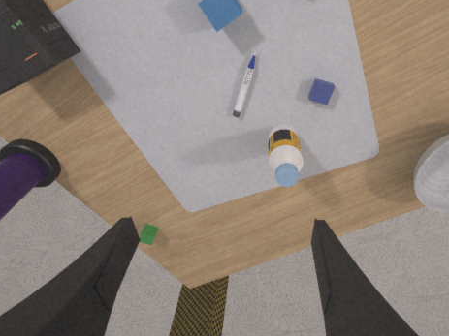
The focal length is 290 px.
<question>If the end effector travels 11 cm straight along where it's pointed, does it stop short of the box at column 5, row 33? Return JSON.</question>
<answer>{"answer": true}</answer>
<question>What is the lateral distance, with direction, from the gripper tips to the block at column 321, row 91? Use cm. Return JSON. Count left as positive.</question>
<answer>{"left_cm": -9.8}</answer>
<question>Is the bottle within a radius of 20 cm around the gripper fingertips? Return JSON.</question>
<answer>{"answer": false}</answer>
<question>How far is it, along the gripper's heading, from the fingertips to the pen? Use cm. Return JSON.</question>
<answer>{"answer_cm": 31.7}</answer>
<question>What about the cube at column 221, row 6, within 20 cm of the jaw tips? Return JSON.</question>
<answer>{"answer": false}</answer>
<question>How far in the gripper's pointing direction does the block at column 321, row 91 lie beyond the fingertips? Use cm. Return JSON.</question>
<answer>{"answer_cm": 31.1}</answer>
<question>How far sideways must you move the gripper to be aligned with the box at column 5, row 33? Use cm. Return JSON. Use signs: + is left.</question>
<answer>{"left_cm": 27.6}</answer>
